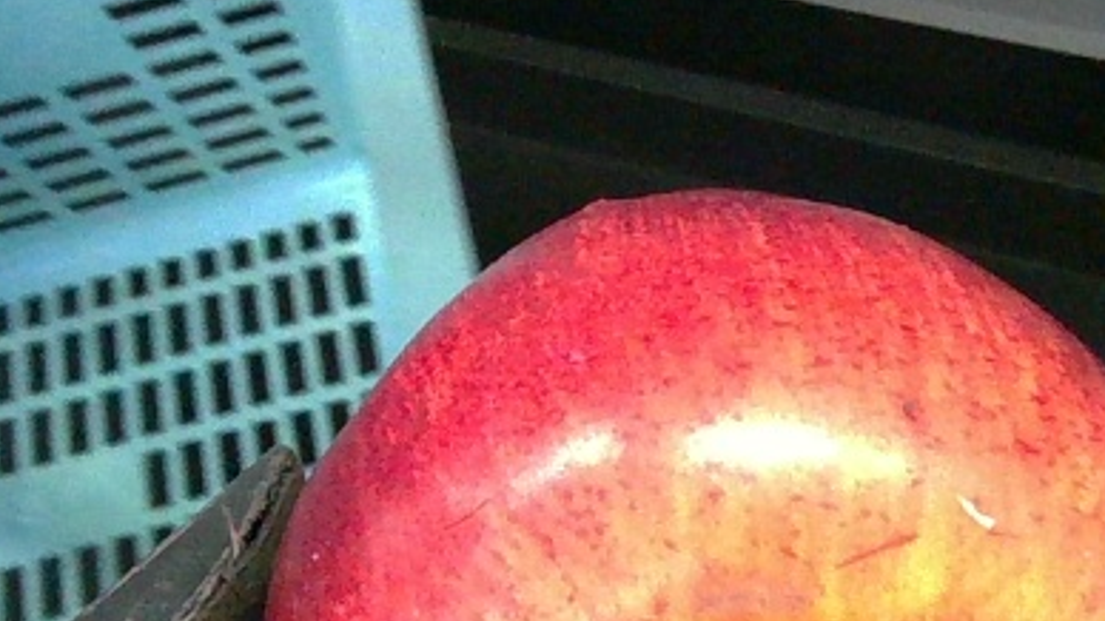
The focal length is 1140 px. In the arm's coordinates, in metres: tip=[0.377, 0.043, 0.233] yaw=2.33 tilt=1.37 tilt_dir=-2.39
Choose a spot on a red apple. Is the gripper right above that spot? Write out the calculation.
Red apple: at (758, 488)
Going straight down, the gripper lands at: (733, 495)
Gap right in the image: about -0.002 m
Gap up in the image: about -0.020 m
Image right, in the arm's axes = (cos(yaw), sin(yaw)) = (cos(2.33), sin(2.33)) = (-0.688, 0.725)
Image up, in the arm's axes = (-sin(yaw), cos(yaw)) = (-0.725, -0.688)
Move = gap right * image right + gap up * image up = -0.002 * (-0.688, 0.725) + (-0.020) * (-0.725, -0.688) = (0.016, 0.012) m
New position = tip + move = (0.377, 0.043) + (0.016, 0.012) = (0.393, 0.055) m
Length of the move = sqrt(0.016^2 + 0.012^2) = 0.02000 m
Lined up (within 0.02 m)? 0.02000 >= 0.02, so no
